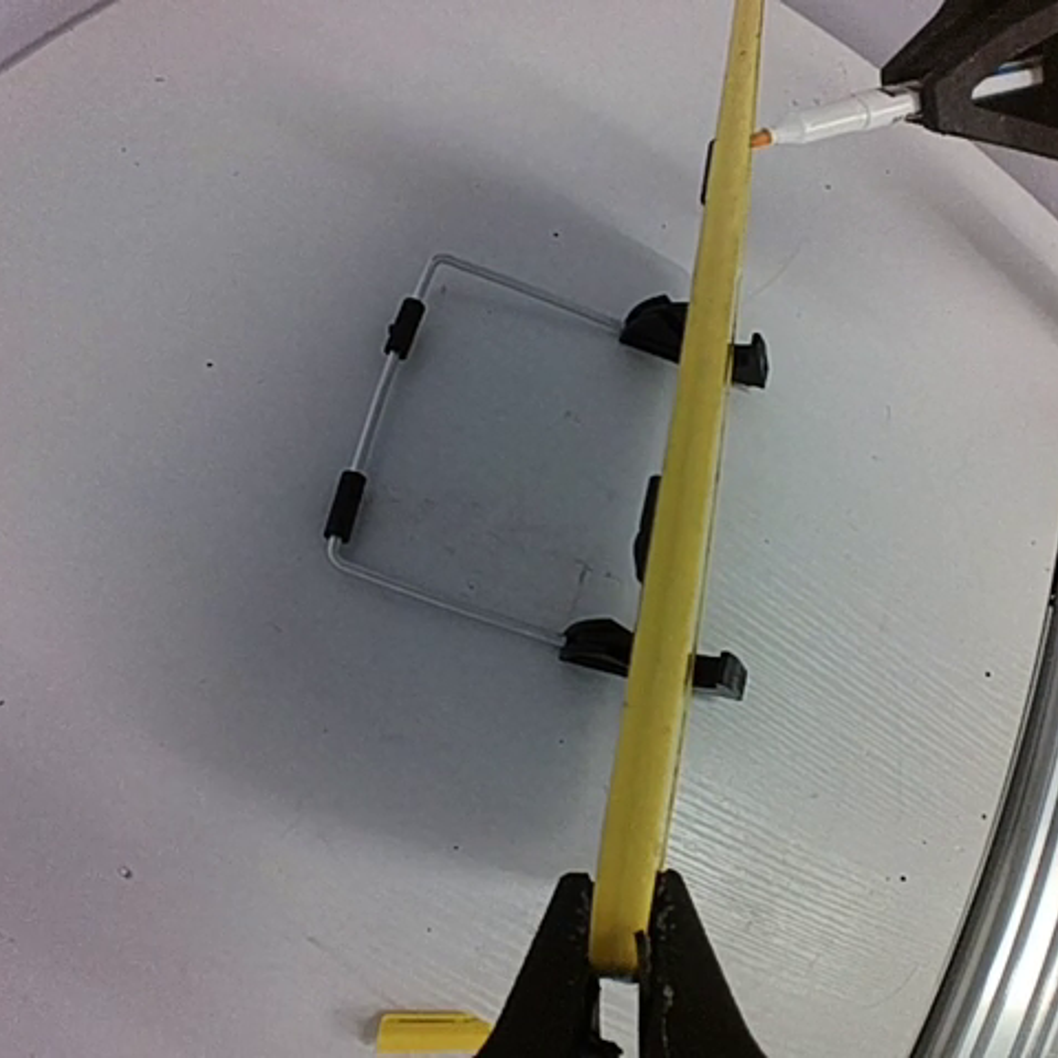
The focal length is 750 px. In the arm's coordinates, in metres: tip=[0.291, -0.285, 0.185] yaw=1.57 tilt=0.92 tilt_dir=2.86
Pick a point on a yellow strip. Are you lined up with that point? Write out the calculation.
Yellow strip: pixel (673, 594)
Where the gripper would land if lowered vertically: (460, 853)
Offset right in the picture: about -0.006 m (measured parallel to the ground, though from here the point appears right of the landing spot)
Offset up in the picture: about 0.033 m
Picture right, in the arm's axes = (cos(yaw), sin(yaw)) = (cos(1.57), sin(1.57)) = (0.001, 1.000)
Picture up, in the arm's axes = (-sin(yaw), cos(yaw)) = (-1.000, 0.001)
Move = offset right * picture right + offset up * picture up = -0.006 * (0.001, 1.000) + 0.033 * (-1.000, 0.001) = (-0.033, -0.006) m
Goal = tip + move = (0.291, -0.285) + (-0.033, -0.006) = (0.258, -0.291) m
Length of the move = sqrt((-0.033)^2 + (-0.006)^2) = 0.034 m
Lined up (within 0.02 m)? 0.034 >= 0.02, so no
